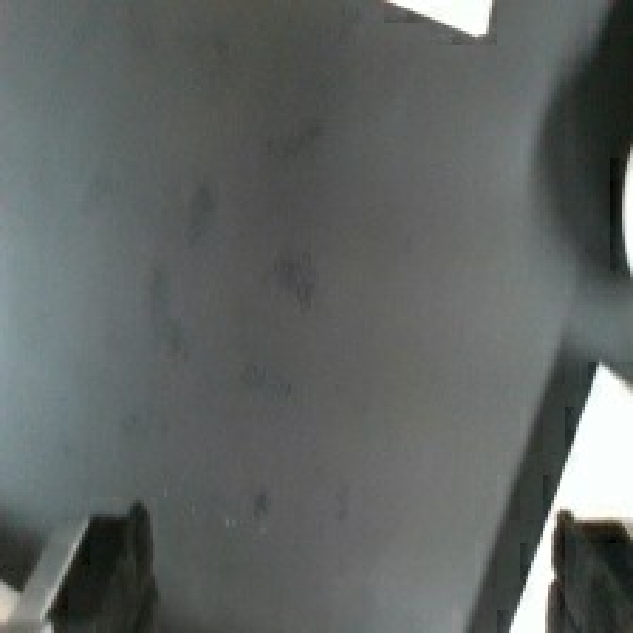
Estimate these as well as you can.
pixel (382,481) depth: 20 cm
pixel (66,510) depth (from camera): 20 cm
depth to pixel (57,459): 19 cm
